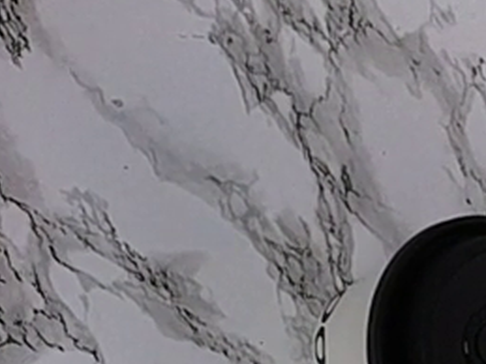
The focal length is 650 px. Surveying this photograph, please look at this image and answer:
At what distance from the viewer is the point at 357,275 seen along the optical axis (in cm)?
32.2

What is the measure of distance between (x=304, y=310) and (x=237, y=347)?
3.8 centimetres

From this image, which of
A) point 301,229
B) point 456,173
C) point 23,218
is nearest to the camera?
point 23,218

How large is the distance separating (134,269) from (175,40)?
4.74 inches

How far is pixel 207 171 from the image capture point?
319mm

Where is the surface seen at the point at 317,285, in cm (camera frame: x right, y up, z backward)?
(3.7, -5.1, -31.6)

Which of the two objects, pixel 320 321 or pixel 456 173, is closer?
pixel 320 321

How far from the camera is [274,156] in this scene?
32.8 centimetres

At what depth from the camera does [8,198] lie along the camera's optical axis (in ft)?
0.967

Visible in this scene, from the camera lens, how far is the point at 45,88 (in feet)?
1.023

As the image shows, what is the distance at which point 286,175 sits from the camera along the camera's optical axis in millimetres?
327

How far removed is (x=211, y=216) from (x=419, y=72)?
0.489 feet

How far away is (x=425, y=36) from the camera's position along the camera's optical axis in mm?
368

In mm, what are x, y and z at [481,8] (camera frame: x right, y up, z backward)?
(149, 113, -384)

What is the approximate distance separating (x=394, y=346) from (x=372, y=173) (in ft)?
0.502

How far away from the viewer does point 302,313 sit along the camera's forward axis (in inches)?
12.23

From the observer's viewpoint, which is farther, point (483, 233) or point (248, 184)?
point (248, 184)

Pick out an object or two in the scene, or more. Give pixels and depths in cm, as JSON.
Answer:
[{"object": "lidded cup", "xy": [479, 344], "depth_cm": 19.5}]
